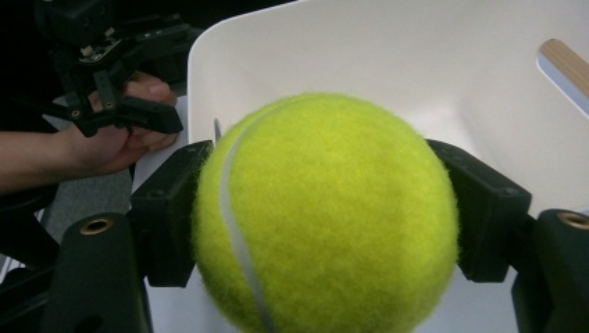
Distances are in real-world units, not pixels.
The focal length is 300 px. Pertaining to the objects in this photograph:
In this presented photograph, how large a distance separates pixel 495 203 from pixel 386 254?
0.103ft

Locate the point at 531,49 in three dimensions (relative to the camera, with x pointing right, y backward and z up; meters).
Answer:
(0.194, -0.245, 0.096)

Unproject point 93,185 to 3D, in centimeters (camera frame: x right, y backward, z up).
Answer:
(-77.3, -115.8, -7.4)

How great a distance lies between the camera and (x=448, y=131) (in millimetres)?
319

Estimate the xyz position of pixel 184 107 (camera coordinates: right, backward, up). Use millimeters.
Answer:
(-137, -376, 73)

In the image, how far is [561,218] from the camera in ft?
0.218

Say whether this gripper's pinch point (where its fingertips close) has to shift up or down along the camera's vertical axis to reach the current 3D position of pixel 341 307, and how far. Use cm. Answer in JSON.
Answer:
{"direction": "down", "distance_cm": 2.3}

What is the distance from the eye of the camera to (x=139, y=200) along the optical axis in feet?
0.235

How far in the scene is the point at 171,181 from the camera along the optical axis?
0.079 m

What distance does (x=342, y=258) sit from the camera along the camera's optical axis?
62mm

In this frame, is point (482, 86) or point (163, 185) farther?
point (482, 86)

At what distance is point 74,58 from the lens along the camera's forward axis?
235mm

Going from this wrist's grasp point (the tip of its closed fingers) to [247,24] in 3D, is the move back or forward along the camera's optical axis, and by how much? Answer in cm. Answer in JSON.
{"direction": "forward", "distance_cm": 10.2}

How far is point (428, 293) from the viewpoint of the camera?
0.223ft

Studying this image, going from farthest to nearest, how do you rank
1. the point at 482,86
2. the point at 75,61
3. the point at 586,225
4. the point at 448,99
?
1. the point at 448,99
2. the point at 482,86
3. the point at 75,61
4. the point at 586,225

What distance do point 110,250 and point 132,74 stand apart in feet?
0.824

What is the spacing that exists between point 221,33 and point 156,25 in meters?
0.106

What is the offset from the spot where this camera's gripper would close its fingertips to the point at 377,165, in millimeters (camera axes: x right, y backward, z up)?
(10, 42, 7)

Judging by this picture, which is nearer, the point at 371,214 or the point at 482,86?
the point at 371,214

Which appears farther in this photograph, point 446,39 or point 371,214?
point 446,39

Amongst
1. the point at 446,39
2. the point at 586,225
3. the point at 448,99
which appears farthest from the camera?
the point at 448,99

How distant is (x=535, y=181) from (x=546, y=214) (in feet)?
0.795

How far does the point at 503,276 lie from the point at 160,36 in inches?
11.45

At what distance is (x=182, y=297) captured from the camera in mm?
259

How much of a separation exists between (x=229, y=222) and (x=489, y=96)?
313mm

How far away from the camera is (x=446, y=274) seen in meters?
0.072

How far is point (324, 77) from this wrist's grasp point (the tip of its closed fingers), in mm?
181
